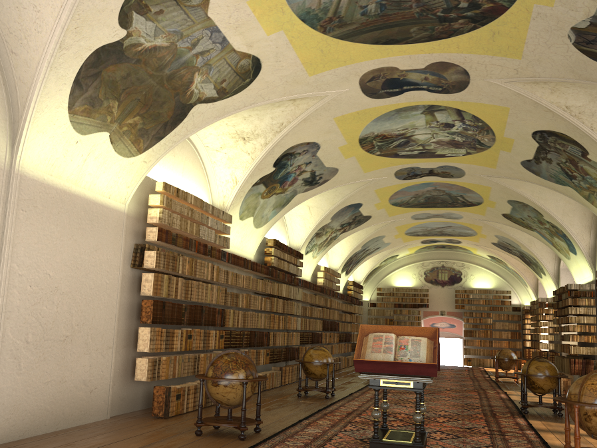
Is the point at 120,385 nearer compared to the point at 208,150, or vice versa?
the point at 120,385

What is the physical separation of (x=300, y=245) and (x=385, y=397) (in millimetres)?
13672

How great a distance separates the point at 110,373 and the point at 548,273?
77.6 ft

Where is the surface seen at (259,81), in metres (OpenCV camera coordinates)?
(-0.81, -2.93, 12.22)

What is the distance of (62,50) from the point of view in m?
8.62

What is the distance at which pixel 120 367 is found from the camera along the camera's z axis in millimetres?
11747

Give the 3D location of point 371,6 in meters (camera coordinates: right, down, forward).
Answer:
(1.27, -3.80, 10.46)

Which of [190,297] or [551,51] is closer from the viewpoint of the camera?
[551,51]

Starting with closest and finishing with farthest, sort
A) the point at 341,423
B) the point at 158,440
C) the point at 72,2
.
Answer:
the point at 72,2
the point at 158,440
the point at 341,423

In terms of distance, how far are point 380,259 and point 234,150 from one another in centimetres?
2366

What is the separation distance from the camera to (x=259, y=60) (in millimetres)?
11492

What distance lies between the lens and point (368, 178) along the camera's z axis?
20825 mm

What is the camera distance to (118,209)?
11.6 meters

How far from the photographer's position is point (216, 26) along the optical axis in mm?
10056

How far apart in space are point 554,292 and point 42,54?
21432 mm

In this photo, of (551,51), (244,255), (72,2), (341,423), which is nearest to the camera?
(72,2)

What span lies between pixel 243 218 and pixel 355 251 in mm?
14757

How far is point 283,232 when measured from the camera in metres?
23.1

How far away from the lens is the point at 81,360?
10385 mm

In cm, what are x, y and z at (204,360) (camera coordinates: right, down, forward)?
(-227, 329, 1413)

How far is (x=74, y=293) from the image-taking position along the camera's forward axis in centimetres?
1023

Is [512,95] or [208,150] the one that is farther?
[208,150]

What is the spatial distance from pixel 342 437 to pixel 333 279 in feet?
62.7
